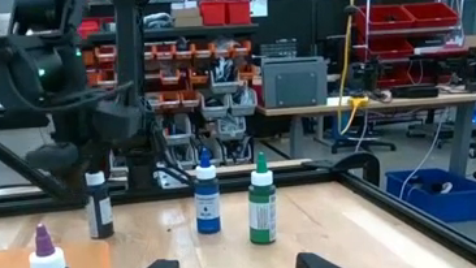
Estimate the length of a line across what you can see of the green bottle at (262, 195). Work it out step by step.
Actual size ≈ 11.8 cm
Opposite edges: (262, 152), (262, 243)
Apparent size = 243 − 152 = 91 px
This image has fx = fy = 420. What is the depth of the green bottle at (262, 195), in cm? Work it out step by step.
Depth = focal length × actual size ÷ apparent size = 420 × 11.8 ÷ 91 = 54.5 cm
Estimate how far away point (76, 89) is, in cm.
50.6
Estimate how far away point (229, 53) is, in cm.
213.4
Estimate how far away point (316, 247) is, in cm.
53.3
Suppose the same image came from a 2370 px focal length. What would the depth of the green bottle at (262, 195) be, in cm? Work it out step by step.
Depth = focal length × actual size ÷ apparent size = 2370 × 11.8 ÷ 91 = 307.3 cm
